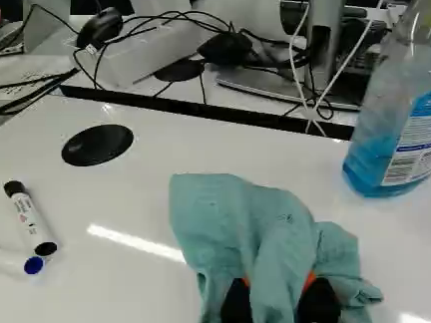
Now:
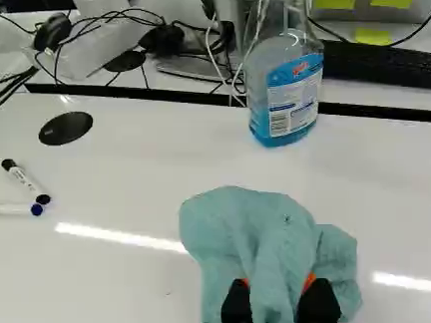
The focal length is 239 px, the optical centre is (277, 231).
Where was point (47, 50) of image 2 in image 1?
[89, 47]
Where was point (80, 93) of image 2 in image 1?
[123, 102]
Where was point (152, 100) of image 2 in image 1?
[211, 118]
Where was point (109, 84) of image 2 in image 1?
[158, 94]
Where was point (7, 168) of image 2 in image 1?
[9, 194]
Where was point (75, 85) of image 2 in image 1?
[117, 92]
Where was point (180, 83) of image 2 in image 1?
[245, 100]
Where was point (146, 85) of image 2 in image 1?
[203, 100]
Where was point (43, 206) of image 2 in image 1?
[44, 259]
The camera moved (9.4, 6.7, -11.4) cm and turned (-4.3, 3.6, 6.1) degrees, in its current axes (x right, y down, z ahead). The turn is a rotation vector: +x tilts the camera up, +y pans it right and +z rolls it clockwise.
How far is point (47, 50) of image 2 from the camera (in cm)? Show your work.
In image 1: (89, 47)
Lens distortion: too large to triangulate
Estimated depth ~ 43.5 cm
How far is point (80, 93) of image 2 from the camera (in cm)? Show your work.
In image 1: (123, 102)
Lens distortion: small
With the camera's turn undone = (123, 102) rotated by (4.3, -3.6, -6.1) degrees = (78, 91)
Shift in x = 78 - 80 = -2 px, too small to triangulate
Estimated depth ~ 47.7 cm
